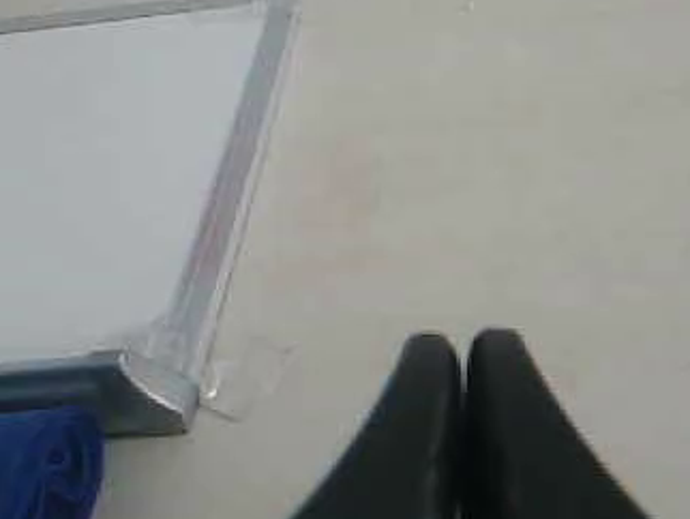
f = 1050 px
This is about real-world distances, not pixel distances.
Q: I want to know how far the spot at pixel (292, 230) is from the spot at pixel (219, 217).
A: roughly 1.2 in
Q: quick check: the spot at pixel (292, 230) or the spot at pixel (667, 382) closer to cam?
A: the spot at pixel (667, 382)
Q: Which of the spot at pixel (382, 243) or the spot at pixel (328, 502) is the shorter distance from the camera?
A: the spot at pixel (328, 502)
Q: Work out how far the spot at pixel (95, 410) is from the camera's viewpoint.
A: roughly 14.3 in
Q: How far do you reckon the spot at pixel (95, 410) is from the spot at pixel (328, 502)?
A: roughly 11.5 in
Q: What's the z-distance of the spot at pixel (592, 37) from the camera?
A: roughly 19.5 in
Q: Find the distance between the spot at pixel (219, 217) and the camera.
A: roughly 17.4 in
